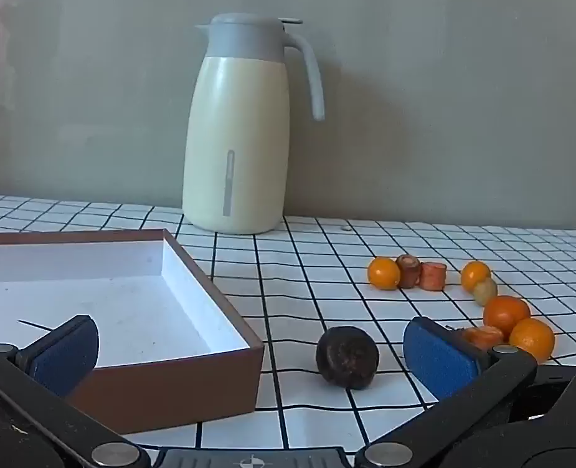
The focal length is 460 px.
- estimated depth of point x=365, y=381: 296 millimetres
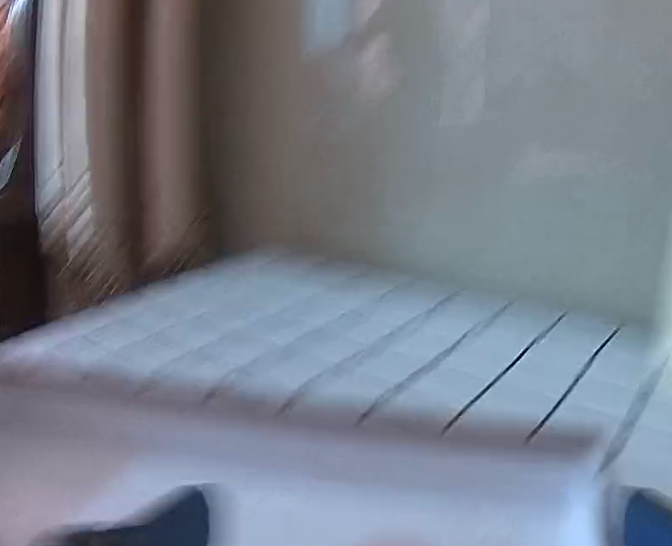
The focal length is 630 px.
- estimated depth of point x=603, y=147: 486 millimetres
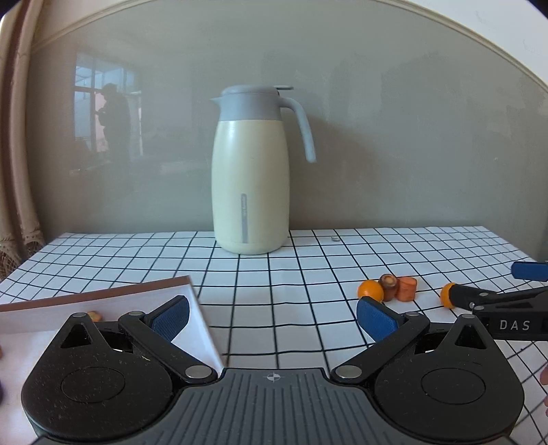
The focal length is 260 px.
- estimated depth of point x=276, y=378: 59 millimetres
